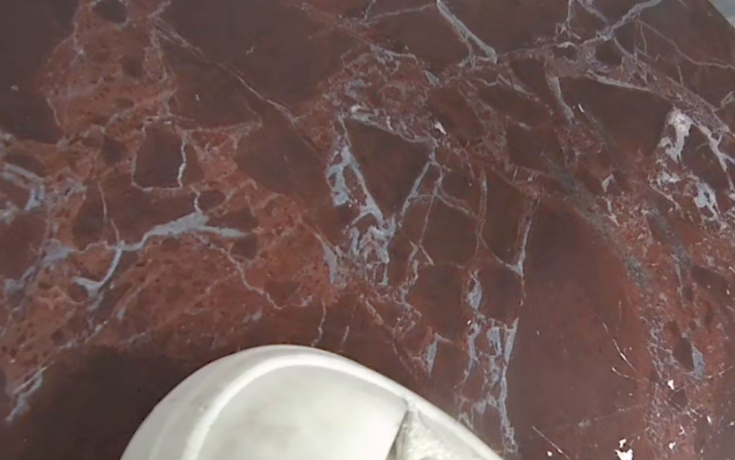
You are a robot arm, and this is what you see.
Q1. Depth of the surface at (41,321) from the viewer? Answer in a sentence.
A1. By my estimate, the surface at (41,321) is 196 mm from the camera.

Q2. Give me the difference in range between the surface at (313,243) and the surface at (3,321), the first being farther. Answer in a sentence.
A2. Measured from the camera, the surface at (313,243) sits behind the surface at (3,321) by 45 mm.

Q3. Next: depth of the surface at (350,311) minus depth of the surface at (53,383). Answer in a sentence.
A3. Along the depth axis, the surface at (350,311) lies beyond the surface at (53,383) by 40 mm.

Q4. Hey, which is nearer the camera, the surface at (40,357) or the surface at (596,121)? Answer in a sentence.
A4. Looking at the surface at (40,357) and the surface at (596,121), the camera sits closer to the surface at (40,357).

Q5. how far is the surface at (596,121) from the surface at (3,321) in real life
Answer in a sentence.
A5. The surface at (3,321) and the surface at (596,121) sit about 289 mm from each other.

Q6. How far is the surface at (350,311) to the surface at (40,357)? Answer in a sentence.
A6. The distance of the surface at (350,311) from the surface at (40,357) is about 92 mm.

